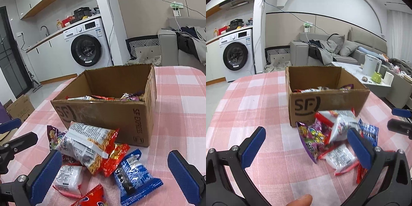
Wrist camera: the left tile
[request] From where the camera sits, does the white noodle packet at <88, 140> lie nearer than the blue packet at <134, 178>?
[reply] No.
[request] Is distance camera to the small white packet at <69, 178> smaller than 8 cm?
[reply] No.
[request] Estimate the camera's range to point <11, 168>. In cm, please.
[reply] 24.7 cm.
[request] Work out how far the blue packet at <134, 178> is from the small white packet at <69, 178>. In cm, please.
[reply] 9.7 cm.
